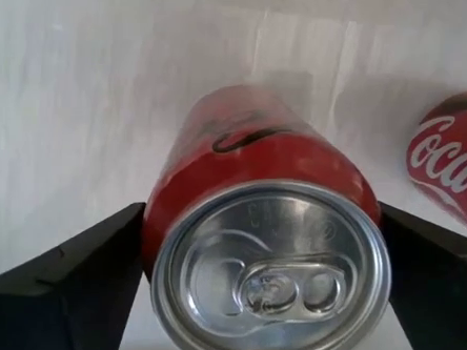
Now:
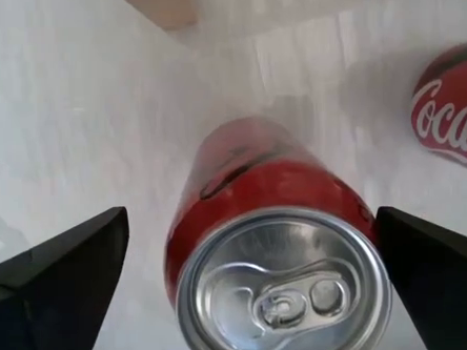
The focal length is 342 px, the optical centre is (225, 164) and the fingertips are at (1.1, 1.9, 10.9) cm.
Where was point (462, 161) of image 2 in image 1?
[445, 201]
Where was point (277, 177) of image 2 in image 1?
[298, 151]
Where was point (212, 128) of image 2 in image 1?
[211, 90]
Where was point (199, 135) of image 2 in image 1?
[193, 93]
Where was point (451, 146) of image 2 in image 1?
[441, 184]
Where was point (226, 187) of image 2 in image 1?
[242, 147]
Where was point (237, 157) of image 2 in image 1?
[252, 120]
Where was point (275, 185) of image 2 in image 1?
[296, 159]
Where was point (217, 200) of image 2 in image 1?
[229, 158]
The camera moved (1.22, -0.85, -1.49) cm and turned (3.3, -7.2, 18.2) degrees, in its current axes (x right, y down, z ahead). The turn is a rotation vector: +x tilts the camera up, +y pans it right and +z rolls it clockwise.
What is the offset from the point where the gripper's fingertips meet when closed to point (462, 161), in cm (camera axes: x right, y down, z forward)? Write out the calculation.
In image 1: (445, 201)
Lens distortion: small
Corrected for the turn = (445, 201) rotated by (-3.3, 7.2, -18.2) degrees = (515, 140)
Shift in x = 515 - 462 = 53 px
Pixels from centre = 515 - 225 = 290 px
Depth = (focal length · move right - pixels from centre · move ahead) / shift = (342 · 1.22 - 290 · (-1.49)) / 53 = (417.24 - (-432.1)) / 53 = 849.34 / 53 = 16.0 cm
Right of the camera = (x - centre x) · depth / focal length = (462 - 225) · 16.0 / 342 = 11.1 cm
Down from the camera = (y - centre y) · depth / focal length = (161 - 164) · 16.0 / 342 = -0.1 cm
Offset = (right, down, depth) - fingertips = (11.1, -0.1, 16.0) - (1.1, 1.9, 10.9) = (10.0, -2.0, 5.1) cm
Between the fingers? no
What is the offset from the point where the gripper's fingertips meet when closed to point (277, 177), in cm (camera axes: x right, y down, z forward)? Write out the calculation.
In image 1: (298, 151)
Lens distortion: small
Corrected for the turn = (298, 151) rotated by (-3.3, 7.2, -18.2) degrees = (339, 141)
Shift in x = 339 - 277 = 62 px
Pixels from centre = 339 - 225 = 114 px
Depth = (focal length · move right - pixels from centre · move ahead) / shift = (342 · 1.22 - 114 · (-1.49)) / 62 = (417.24 - (-169.86)) / 62 = 587.1 / 62 = 9.5 cm
Right of the camera = (x - centre x) · depth / focal length = (277 - 225) · 9.5 / 342 = 1.4 cm
Down from the camera = (y - centre y) · depth / focal length = (177 - 164) · 9.5 / 342 = 0.4 cm
Offset = (right, down, depth) - fingertips = (1.4, 0.4, 9.5) - (1.1, 1.9, 10.9) = (0.3, -1.5, -1.4) cm
Between the fingers? no
